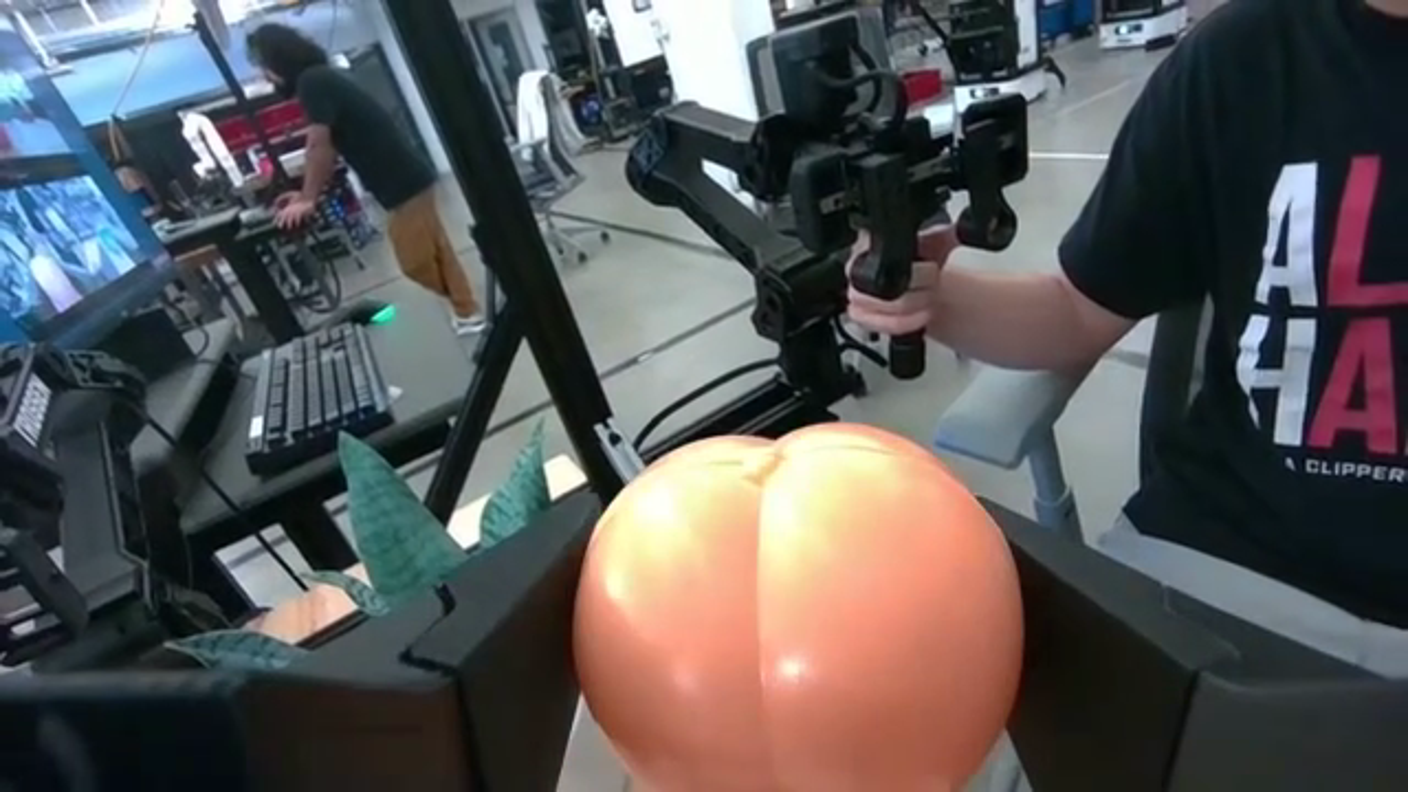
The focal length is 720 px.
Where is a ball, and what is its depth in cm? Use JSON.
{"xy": [799, 634], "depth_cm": 7.1}
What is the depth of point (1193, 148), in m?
0.474
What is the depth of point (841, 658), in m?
0.070
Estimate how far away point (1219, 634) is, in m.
0.064
